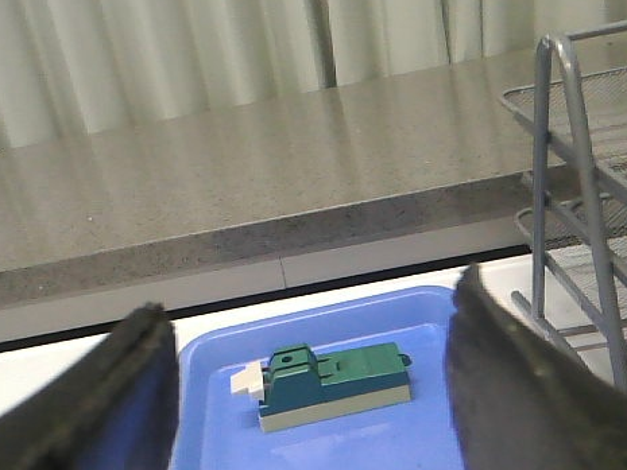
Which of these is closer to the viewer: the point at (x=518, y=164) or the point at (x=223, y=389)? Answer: the point at (x=223, y=389)
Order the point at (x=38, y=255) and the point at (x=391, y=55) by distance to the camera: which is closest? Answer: the point at (x=38, y=255)
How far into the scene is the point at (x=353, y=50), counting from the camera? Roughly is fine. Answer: 1281 mm
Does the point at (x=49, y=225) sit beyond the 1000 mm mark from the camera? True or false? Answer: false
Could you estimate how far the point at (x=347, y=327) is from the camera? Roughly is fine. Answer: 625 mm
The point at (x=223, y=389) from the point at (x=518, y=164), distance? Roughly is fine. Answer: 380 mm
